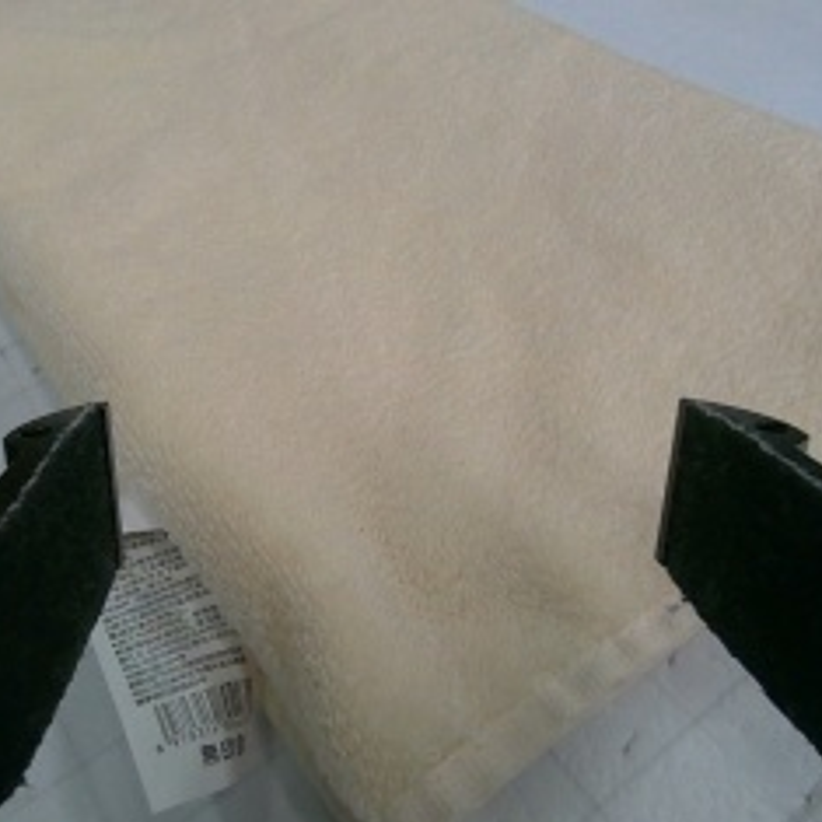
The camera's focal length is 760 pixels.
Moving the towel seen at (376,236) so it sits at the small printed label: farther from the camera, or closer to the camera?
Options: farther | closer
closer
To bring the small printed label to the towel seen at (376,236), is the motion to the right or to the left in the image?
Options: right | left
right
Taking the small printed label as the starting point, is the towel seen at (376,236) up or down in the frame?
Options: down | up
up
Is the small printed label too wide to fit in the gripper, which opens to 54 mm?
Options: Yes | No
No
